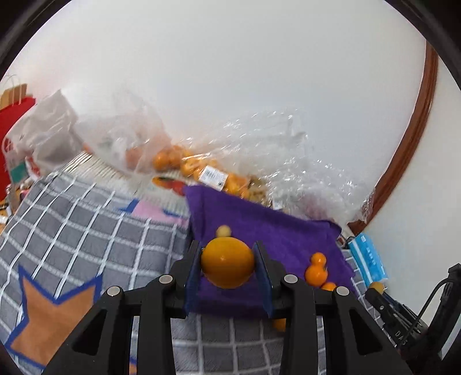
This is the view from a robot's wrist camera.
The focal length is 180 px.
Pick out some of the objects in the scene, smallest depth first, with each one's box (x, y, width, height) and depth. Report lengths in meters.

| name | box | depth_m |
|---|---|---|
| clear plastic bag | [75, 90, 96, 84] | 0.253 |
| blue plastic packet | [348, 233, 40, 54] | 0.320 |
| purple cloth | [184, 186, 170, 132] | 0.345 |
| clear plastic bag | [154, 110, 218, 115] | 0.400 |

